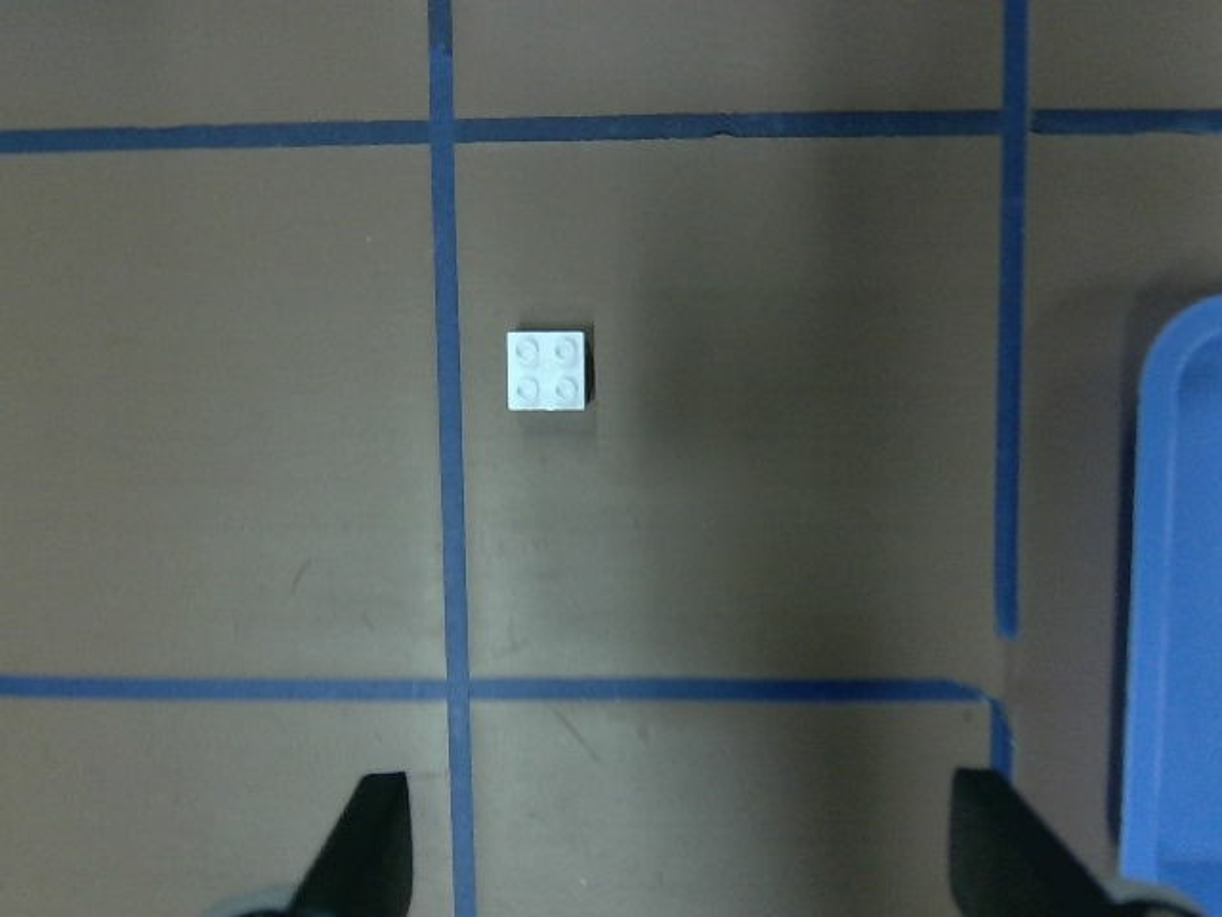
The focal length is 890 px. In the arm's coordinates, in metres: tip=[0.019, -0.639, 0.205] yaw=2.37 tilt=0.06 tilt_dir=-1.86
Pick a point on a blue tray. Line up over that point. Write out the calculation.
Blue tray: pixel (1173, 744)
Where the gripper would land: (664, 562)
Offset right in the image ~ 0.222 m
Offset up in the image ~ -0.083 m
Image right, in the arm's axes = (cos(yaw), sin(yaw)) = (cos(2.37), sin(2.37)) = (-0.717, 0.697)
Image up, in the arm's axes = (-sin(yaw), cos(yaw)) = (-0.697, -0.717)
Move = offset right * image right + offset up * image up = 0.222 * (-0.717, 0.697) + (-0.083) * (-0.697, -0.717) = (-0.101, 0.214) m
Goal = tip + move = (0.019, -0.639) + (-0.101, 0.214) = (-0.082, -0.425) m
Length of the move = sqrt((-0.101)**2 + 0.214**2) = 0.237 m
Lined up before moving (within 0.02 m)? 0.237 >= 0.02, so no
